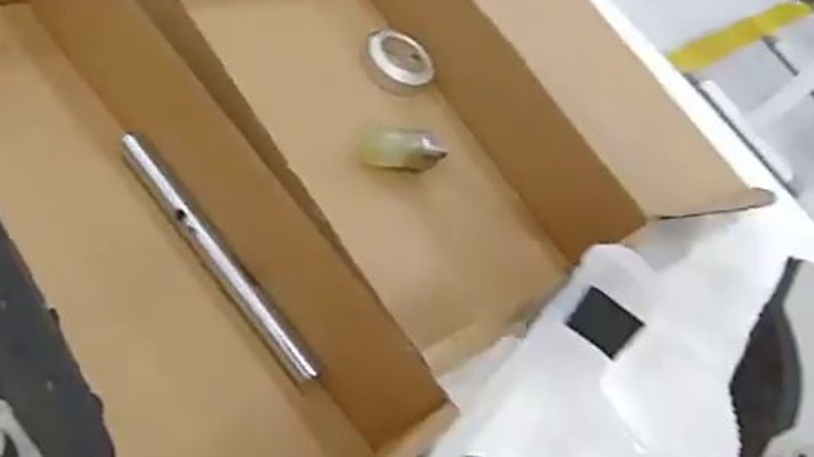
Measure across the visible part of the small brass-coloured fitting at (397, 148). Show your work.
Real size ≈ 5.5 cm
Edge pixels: (359, 145), (447, 154)
Apparent size = √((447 - 359)² + (154 - 145)²) = 88 px
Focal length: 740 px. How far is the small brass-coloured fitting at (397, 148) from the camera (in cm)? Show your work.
Distance from the camera = focal length · real size / apparent size = 740 · 5.5 / 88 = 46.2 cm
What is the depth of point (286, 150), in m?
0.43
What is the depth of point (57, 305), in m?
0.31
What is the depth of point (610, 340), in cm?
38.3
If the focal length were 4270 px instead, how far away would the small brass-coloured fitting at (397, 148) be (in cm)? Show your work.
Distance from the camera = focal length · real size / apparent size = 4270 · 5.5 / 88 = 266.9 cm
